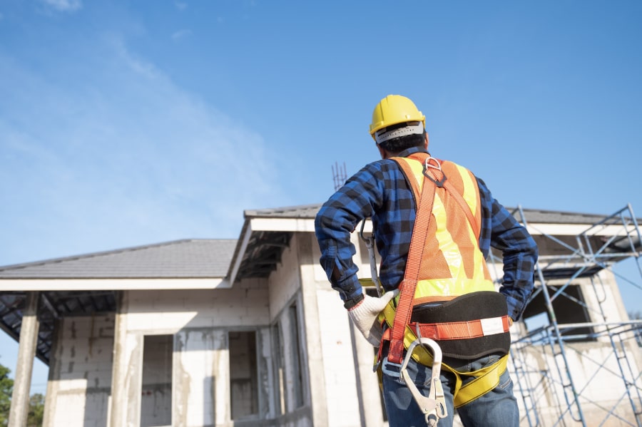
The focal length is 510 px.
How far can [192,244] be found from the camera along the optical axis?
16.0 meters

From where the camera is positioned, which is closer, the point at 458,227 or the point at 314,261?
the point at 458,227

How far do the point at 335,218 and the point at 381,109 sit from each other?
27.3 inches

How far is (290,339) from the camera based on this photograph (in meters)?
10.5

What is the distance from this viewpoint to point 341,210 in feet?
6.61

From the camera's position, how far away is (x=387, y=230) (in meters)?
2.08

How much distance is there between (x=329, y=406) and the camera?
28.1 feet

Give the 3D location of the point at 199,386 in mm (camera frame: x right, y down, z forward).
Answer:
(-2758, 3931, 11633)

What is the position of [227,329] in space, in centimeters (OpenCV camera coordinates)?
(-222, 277, 1224)

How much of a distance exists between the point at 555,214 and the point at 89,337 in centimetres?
1352

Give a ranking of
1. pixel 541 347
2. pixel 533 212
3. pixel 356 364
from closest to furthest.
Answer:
pixel 356 364
pixel 541 347
pixel 533 212

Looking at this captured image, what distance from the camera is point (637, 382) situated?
10.3 meters

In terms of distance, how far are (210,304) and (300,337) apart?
3.44 metres

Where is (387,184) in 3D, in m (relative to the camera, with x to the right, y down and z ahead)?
(0.27, -0.12, 2.11)

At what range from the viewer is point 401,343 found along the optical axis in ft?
6.19

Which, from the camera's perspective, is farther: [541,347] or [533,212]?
[533,212]

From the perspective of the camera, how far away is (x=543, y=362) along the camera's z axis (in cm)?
1025

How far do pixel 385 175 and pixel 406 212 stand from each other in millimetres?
184

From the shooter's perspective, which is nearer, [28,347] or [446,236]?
[446,236]

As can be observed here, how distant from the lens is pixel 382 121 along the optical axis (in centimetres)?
239

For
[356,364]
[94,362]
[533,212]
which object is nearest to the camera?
[356,364]

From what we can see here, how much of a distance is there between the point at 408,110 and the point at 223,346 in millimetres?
10646

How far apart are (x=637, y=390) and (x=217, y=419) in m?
8.46
